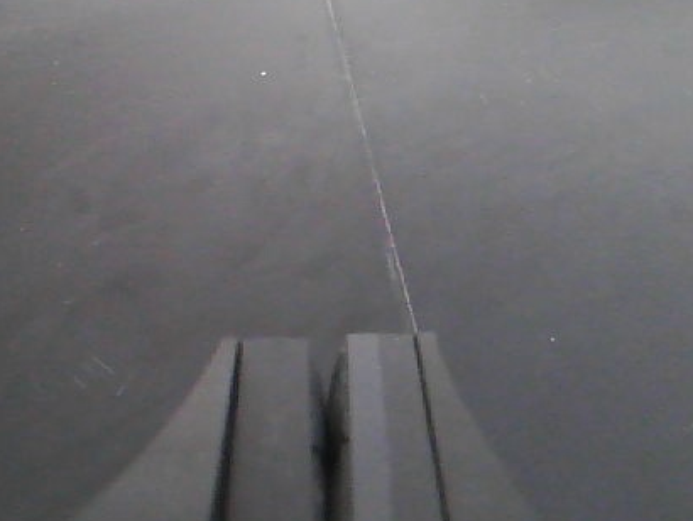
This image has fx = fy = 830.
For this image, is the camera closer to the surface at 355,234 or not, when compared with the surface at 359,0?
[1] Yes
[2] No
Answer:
1
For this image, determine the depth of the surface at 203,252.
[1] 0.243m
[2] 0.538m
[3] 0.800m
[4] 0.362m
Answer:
4
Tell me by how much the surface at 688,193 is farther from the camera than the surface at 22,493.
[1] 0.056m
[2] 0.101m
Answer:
2
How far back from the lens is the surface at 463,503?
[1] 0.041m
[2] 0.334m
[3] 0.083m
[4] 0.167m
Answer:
3
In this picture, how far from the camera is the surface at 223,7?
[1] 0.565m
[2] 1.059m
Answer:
1
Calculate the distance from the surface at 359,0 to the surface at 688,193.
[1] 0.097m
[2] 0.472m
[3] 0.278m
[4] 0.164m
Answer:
3
